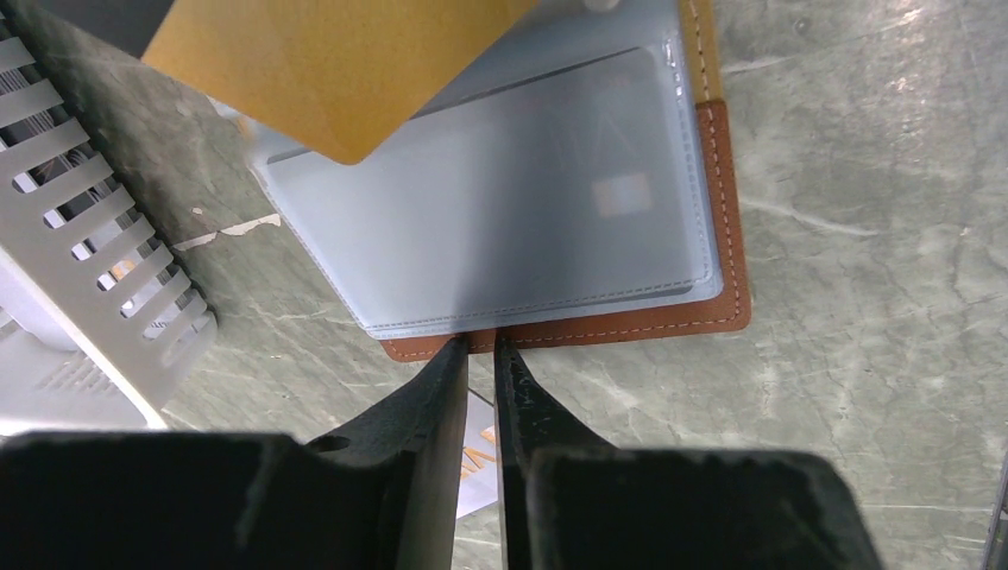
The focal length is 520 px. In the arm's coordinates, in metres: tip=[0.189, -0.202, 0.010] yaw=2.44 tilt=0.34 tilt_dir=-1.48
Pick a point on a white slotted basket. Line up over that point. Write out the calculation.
White slotted basket: pixel (109, 331)
Going straight down, the gripper lands at: (485, 339)
Offset right in the picture ~ -0.091 m
Offset up in the picture ~ 0.015 m
Picture right, in the arm's axes = (cos(yaw), sin(yaw)) = (cos(2.44), sin(2.44)) = (-0.764, 0.645)
Picture up, in the arm's axes = (-sin(yaw), cos(yaw)) = (-0.645, -0.764)
Move = offset right * picture right + offset up * picture up = -0.091 * (-0.764, 0.645) + 0.015 * (-0.645, -0.764) = (0.060, -0.070) m
Target = tip + move = (0.189, -0.202) + (0.060, -0.070) = (0.249, -0.272) m
Distance to move = sqrt(0.060**2 + (-0.070)**2) = 0.092 m
Lined up already (within 0.02 m)? 0.092 >= 0.02, so no
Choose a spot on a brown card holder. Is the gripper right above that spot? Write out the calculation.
Brown card holder: pixel (719, 315)
Going straight down, the gripper lands at: (485, 339)
Offset right in the picture ~ 0.058 m
Offset up in the picture ~ 0.027 m
Picture right, in the arm's axes = (cos(yaw), sin(yaw)) = (cos(2.44), sin(2.44)) = (-0.764, 0.645)
Picture up, in the arm's axes = (-sin(yaw), cos(yaw)) = (-0.645, -0.764)
Move = offset right * picture right + offset up * picture up = 0.058 * (-0.764, 0.645) + 0.027 * (-0.645, -0.764) = (-0.062, 0.017) m
Target = tip + move = (0.189, -0.202) + (-0.062, 0.017) = (0.127, -0.185) m
Distance to move = sqrt((-0.062)**2 + 0.017**2) = 0.064 m
Lined up (within 0.02 m)? 0.064 >= 0.02, so no
